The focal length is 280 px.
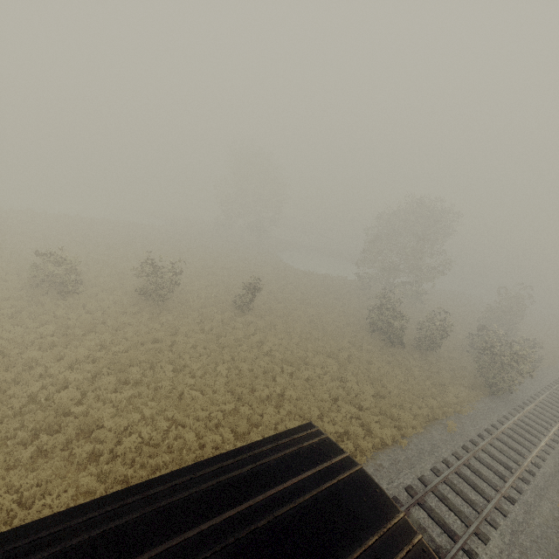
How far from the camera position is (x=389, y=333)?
78.3ft

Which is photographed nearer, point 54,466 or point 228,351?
point 54,466

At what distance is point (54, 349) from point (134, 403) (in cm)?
534

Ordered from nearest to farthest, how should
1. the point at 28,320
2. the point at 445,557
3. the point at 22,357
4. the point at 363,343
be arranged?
1. the point at 445,557
2. the point at 22,357
3. the point at 28,320
4. the point at 363,343

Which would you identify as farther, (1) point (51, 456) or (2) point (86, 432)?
(2) point (86, 432)

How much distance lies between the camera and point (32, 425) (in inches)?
377

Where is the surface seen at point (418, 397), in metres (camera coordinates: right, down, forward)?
(9.11, 7.74, 18.28)

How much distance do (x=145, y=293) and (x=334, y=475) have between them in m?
18.3

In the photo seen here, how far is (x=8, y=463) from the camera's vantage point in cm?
848

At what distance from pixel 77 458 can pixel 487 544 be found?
13.9 metres

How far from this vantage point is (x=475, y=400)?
1931 cm

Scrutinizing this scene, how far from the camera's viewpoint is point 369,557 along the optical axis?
364 cm

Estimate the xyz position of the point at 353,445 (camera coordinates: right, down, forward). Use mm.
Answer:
(3346, 7504, 12672)

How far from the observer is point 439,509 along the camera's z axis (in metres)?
10.2

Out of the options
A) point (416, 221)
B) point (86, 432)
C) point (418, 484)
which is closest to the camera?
point (86, 432)

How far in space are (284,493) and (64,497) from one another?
7.83m

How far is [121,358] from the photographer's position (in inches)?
541

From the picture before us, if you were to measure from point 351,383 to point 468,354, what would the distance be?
17383 millimetres

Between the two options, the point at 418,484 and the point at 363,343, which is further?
the point at 363,343

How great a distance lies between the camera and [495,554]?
9242mm
